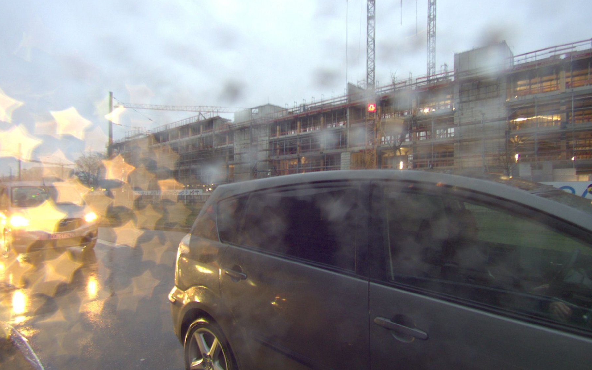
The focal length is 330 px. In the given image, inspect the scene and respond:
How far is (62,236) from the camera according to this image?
7528 millimetres

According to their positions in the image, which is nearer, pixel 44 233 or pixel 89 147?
pixel 44 233

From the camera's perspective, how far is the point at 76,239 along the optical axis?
763cm

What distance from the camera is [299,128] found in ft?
199

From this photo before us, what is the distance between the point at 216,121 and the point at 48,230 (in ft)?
244

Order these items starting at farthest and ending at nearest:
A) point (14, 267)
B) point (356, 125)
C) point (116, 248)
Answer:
point (356, 125) > point (116, 248) > point (14, 267)

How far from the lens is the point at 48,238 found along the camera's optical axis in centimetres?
736

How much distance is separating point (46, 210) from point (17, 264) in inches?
48.0

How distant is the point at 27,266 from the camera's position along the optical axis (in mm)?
6994

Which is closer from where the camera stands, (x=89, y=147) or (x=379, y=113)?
(x=379, y=113)

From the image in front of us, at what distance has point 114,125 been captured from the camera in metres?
27.4

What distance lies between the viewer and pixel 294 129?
69477 mm

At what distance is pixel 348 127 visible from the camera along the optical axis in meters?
53.4

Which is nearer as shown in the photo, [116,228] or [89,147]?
[116,228]

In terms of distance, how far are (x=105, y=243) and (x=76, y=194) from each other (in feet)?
7.54

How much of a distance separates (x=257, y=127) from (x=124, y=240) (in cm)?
5872

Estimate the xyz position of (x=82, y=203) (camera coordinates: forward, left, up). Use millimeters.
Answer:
(7947, 5189, -446)

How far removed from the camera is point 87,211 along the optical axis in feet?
26.0

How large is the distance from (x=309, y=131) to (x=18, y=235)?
59558 mm

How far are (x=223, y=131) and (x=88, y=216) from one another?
69783 millimetres

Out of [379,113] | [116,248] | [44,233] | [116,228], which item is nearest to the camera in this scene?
[44,233]

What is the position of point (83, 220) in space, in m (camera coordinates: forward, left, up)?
(7.94, 5.16, -0.84)

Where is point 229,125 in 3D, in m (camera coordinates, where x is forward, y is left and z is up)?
(73.63, 14.87, 12.96)
